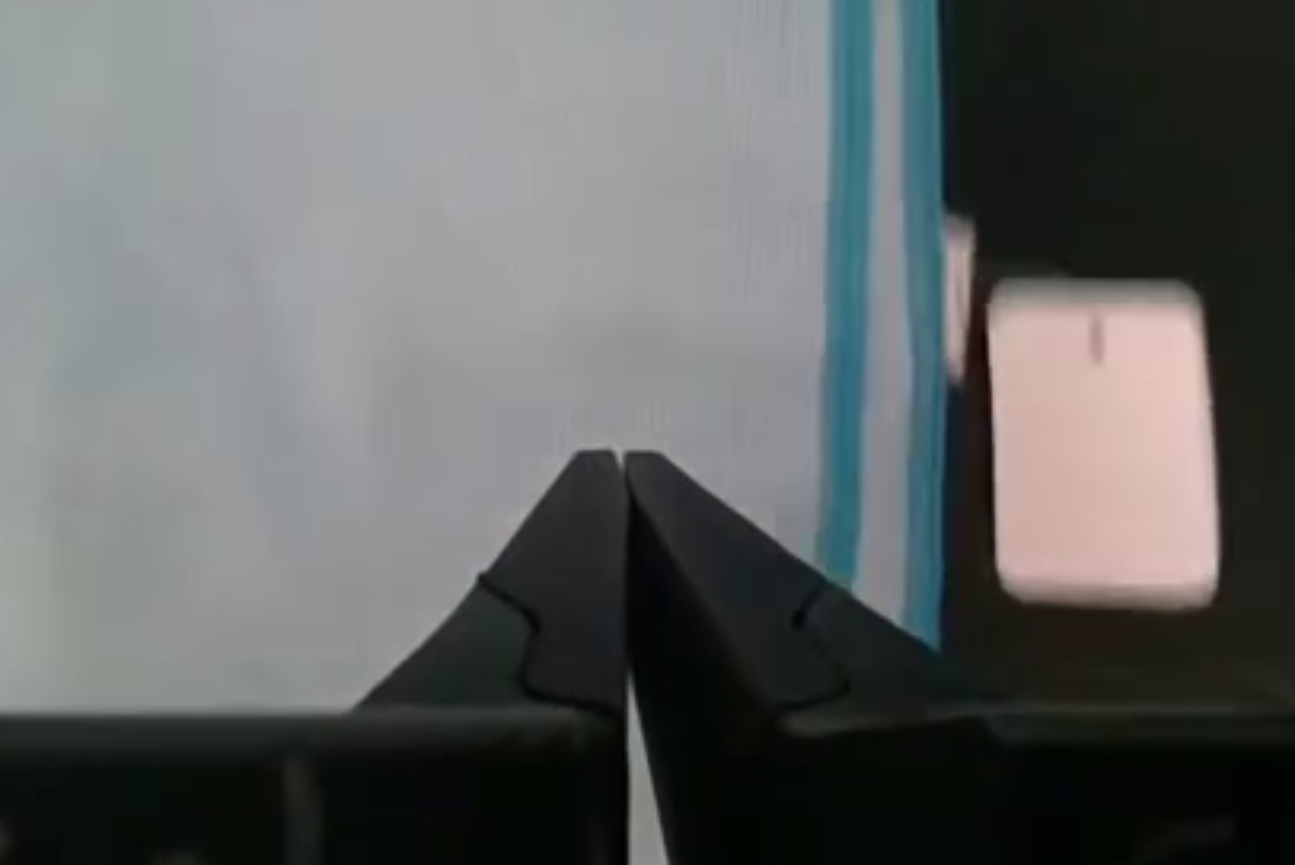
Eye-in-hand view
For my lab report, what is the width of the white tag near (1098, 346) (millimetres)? About 37mm.
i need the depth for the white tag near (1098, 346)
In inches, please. About 7.3in.
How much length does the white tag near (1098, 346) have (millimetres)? About 57mm.
